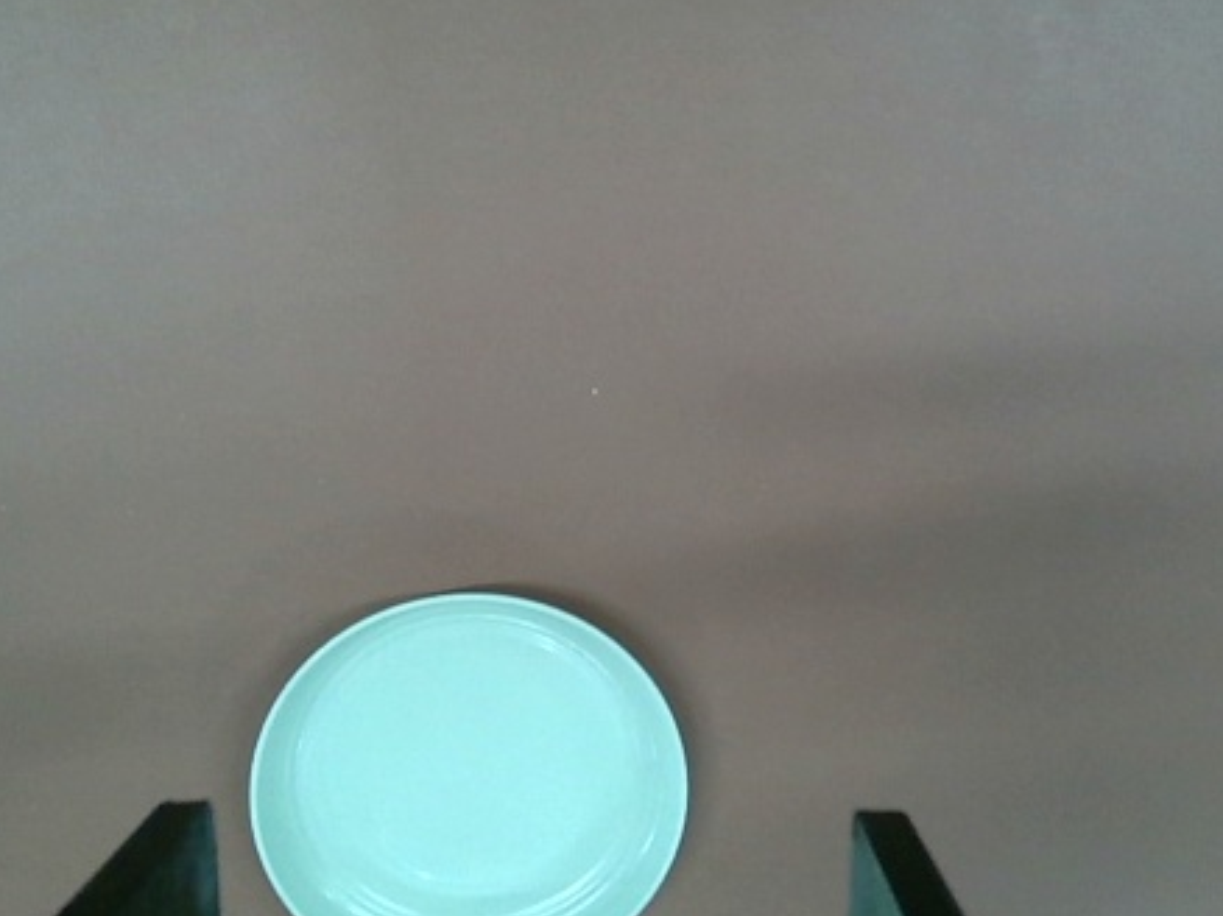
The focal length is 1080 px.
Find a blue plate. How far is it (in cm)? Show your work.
Pixel: (470, 786)
Edge pixels: (252, 791), (685, 791)
Span in pixels = 685 - 252 = 433 px
True span ≈ 19.7 cm
Distance = focal length * true span / span in pixels = 1080 * 19.7 / 433 = 49.1 cm
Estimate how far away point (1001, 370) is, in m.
0.49
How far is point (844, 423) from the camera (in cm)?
49.4
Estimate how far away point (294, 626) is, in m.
0.50
